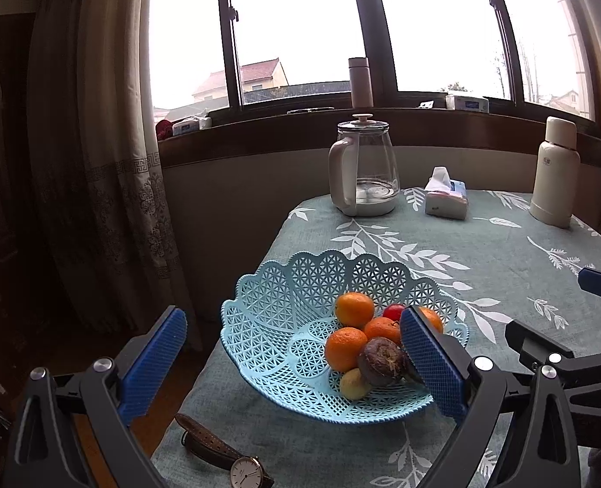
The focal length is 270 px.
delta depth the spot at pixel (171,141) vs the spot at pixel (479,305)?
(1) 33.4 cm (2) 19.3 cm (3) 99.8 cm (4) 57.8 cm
4

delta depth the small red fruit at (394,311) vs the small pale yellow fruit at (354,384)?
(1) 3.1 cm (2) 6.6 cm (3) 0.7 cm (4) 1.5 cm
2

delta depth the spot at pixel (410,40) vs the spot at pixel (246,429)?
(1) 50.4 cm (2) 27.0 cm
1

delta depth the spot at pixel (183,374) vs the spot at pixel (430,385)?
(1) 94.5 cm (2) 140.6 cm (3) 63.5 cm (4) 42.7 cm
1

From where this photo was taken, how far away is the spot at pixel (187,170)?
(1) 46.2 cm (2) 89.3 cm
2

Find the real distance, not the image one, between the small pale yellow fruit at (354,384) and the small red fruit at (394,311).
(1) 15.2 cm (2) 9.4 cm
2

